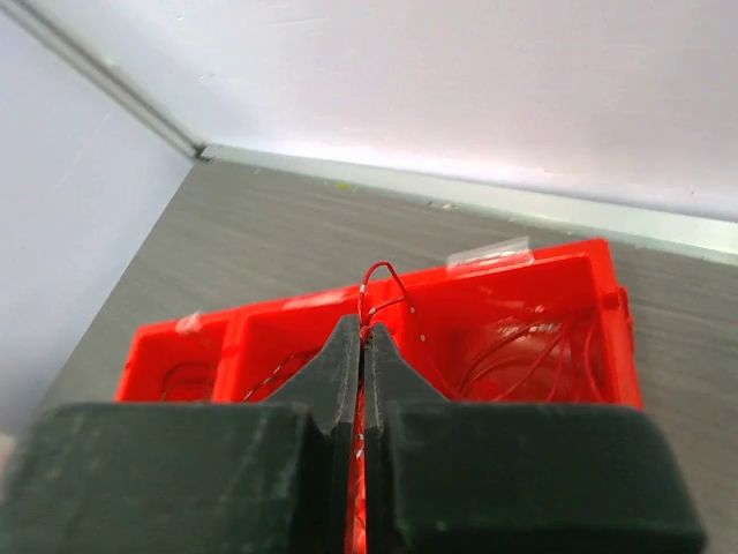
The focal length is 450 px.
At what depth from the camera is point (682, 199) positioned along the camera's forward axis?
0.898ft

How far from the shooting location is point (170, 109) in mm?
592

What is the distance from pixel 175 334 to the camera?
1.148ft

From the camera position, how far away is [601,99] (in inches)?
9.32

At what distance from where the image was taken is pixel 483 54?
0.817ft

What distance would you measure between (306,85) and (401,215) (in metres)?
0.13

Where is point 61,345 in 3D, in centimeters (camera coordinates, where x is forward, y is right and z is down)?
(60.4, -41.8, 9.3)

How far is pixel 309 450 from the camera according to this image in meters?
0.04

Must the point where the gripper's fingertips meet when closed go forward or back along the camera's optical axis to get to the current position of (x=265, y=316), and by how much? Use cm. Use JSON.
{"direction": "forward", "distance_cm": 16.1}

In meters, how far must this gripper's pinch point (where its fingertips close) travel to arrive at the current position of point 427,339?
0.15

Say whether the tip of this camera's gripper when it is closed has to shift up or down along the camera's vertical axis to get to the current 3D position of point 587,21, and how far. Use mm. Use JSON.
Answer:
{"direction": "up", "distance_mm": 133}

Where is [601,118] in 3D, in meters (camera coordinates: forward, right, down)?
(0.248, 0.128, -0.088)

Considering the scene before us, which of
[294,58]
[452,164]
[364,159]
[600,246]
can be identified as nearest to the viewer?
[600,246]

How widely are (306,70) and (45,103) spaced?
37.8 centimetres

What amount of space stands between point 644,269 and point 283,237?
31.9cm

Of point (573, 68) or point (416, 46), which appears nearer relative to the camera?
point (573, 68)

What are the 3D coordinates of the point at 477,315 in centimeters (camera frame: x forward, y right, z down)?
(28.8, 6.8, 2.5)

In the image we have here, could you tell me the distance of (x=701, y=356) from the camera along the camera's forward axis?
24.3 cm

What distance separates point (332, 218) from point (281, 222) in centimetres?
6.6

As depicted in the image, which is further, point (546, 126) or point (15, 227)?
point (15, 227)

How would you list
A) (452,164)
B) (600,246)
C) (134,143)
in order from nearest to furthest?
(600,246)
(452,164)
(134,143)

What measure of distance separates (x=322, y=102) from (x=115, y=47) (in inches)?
11.45

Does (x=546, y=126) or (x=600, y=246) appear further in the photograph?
(x=546, y=126)

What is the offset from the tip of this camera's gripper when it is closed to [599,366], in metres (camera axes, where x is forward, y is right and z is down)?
(0.109, 0.134, 0.034)

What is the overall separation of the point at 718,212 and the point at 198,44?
417 mm

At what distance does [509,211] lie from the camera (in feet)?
1.14

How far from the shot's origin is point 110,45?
1.646 feet
